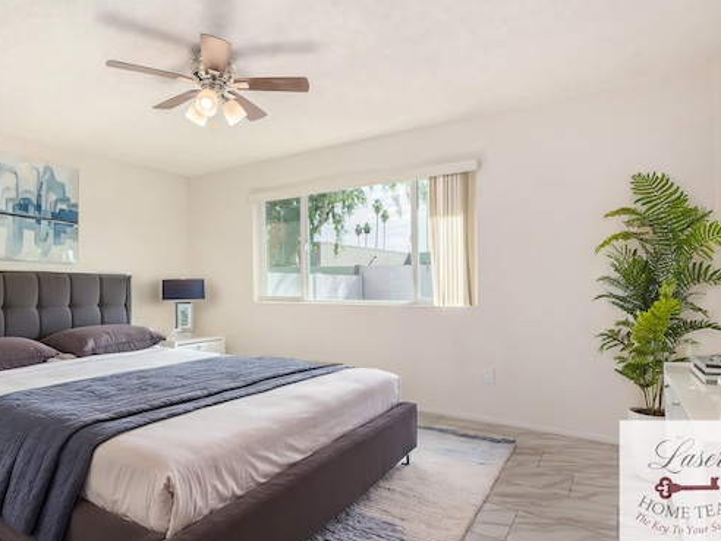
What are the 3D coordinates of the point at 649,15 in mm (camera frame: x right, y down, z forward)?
(1465, -1301, 2487)

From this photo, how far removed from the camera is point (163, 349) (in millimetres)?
3797

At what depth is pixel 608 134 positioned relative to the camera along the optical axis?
3382 mm

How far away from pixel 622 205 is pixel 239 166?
3730 millimetres

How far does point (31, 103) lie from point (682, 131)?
176 inches

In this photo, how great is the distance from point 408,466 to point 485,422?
1139 millimetres

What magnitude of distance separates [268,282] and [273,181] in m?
1.12

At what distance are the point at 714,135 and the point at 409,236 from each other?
219 cm

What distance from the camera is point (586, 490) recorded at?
262cm

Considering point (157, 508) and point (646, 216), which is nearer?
point (157, 508)

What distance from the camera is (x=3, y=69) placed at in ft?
8.59

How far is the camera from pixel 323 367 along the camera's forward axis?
3094mm

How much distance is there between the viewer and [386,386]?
284 centimetres

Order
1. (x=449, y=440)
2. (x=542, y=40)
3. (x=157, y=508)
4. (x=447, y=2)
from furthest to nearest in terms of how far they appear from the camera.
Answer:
(x=449, y=440) → (x=542, y=40) → (x=447, y=2) → (x=157, y=508)

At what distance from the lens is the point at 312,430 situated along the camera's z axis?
84.2 inches

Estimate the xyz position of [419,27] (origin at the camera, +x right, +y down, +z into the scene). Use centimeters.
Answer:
(30, -128, 245)

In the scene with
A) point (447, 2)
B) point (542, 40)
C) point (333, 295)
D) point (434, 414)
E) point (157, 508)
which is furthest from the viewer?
point (333, 295)

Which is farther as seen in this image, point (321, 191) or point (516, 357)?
point (321, 191)

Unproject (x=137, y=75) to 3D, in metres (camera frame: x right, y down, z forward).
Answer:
(-1.43, -1.25, 2.80)

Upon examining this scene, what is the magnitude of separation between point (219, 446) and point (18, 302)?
3.02m

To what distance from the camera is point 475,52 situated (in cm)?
275

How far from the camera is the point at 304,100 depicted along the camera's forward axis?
333 centimetres

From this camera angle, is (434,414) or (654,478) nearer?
(654,478)
